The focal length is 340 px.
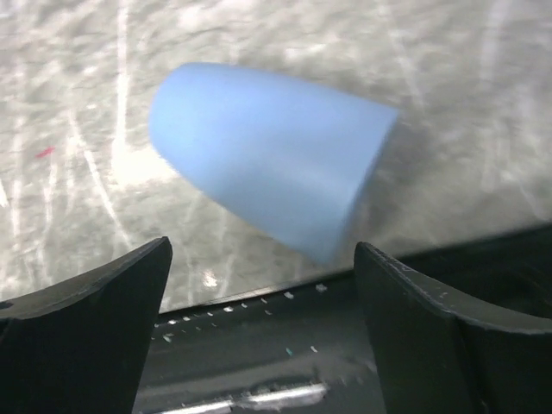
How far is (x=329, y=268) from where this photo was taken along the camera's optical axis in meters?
0.205

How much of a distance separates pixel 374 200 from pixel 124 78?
0.576 feet

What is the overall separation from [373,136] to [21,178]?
246 millimetres

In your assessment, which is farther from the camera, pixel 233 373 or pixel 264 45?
pixel 233 373

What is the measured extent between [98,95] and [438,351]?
0.238 meters

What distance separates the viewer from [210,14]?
0.202m

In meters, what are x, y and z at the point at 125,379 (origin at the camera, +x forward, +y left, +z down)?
(0.109, 0.049, 0.055)

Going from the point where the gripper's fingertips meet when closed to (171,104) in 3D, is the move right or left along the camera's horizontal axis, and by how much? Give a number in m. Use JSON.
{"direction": "left", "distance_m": 0.042}

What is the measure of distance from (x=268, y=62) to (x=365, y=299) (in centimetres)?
14.4

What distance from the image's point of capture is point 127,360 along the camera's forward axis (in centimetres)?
11.0

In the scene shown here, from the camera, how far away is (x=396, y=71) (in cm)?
18.7

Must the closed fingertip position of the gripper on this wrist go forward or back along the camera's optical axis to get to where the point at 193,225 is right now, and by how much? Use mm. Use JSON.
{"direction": "forward", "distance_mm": 69}

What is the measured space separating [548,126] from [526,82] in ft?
0.085

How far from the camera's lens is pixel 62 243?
0.239m

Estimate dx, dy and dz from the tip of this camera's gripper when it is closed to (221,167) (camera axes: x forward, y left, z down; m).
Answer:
(0.000, 0.018, -0.036)

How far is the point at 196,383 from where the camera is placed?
0.746 feet

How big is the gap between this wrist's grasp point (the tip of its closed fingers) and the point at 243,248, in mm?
66

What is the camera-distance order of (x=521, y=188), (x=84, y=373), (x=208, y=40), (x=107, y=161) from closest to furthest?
(x=84, y=373) < (x=521, y=188) < (x=208, y=40) < (x=107, y=161)

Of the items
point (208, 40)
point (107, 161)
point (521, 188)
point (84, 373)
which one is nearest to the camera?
point (84, 373)

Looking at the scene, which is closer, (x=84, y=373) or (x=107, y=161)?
(x=84, y=373)

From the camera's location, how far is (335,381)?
20.8 centimetres

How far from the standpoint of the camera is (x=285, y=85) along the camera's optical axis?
150mm

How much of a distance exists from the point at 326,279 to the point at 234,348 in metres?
0.077

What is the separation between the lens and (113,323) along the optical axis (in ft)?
0.330

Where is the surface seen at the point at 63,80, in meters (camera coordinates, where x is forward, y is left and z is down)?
(0.225, 0.143, -0.087)

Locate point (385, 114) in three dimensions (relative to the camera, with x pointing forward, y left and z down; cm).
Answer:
(13.7, -4.5, -3.9)
